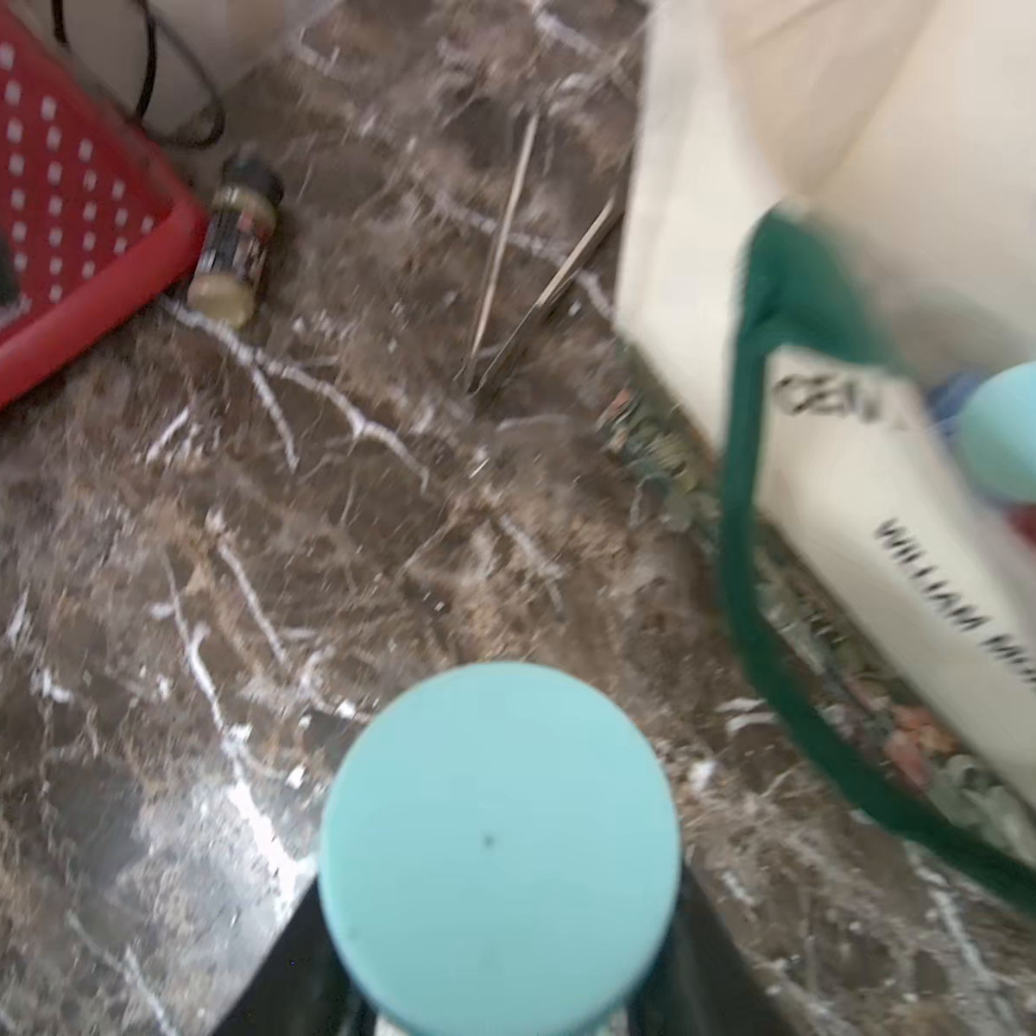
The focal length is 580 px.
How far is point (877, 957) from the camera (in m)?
0.252
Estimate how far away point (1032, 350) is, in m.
0.244
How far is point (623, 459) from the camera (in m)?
0.338
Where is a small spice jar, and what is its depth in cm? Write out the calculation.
Position in the image: (235, 248)
Edges: (214, 319), (260, 160)
Span in the image = sqrt((260 - 214)^2 + (319 - 160)^2) = 166 px
Physical span ≈ 11.2 cm
Distance from the camera = focal length * physical span / span in the image = 580 * 11.2 / 166 = 39.1 cm
